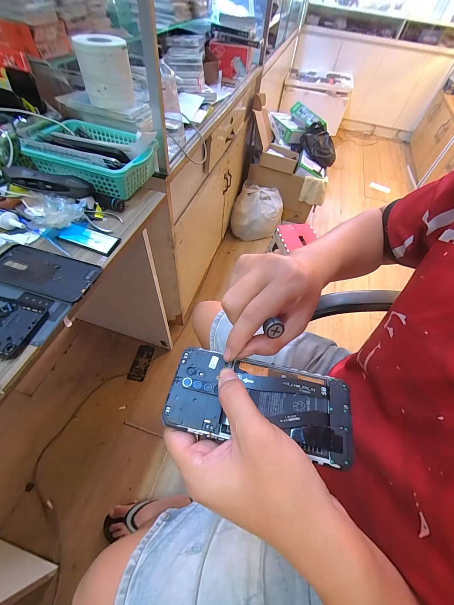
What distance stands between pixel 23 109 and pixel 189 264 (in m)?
0.853

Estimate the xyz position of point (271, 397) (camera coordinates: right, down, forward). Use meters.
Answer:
(0.039, 0.084, 0.222)

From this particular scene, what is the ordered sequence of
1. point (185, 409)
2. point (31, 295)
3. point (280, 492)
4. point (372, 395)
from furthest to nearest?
point (31, 295), point (372, 395), point (185, 409), point (280, 492)

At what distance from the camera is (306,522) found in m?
0.155

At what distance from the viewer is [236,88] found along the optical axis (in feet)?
3.415

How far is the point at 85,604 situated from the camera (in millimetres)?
346

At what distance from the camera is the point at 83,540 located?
74.4 cm

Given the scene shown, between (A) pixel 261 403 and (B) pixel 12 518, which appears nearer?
(A) pixel 261 403

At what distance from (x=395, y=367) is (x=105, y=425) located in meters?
0.994

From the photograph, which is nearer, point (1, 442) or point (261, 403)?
point (261, 403)

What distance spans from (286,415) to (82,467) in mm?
948

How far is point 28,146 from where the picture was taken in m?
0.465

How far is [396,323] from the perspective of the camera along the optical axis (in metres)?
0.267

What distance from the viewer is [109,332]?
1133 millimetres

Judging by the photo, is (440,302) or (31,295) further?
(31,295)

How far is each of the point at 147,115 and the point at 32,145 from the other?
0.792ft

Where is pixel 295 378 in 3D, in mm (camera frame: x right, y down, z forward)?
(64, 71, 231)

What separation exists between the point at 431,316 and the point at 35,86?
835 mm

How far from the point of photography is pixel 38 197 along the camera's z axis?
444 mm

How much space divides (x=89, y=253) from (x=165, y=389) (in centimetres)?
74.7

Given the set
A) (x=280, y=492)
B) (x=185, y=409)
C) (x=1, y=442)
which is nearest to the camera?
(x=280, y=492)

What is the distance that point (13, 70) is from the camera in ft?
1.715

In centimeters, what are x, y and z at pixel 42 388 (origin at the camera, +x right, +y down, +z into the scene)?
(-73.7, 34.3, 99.8)
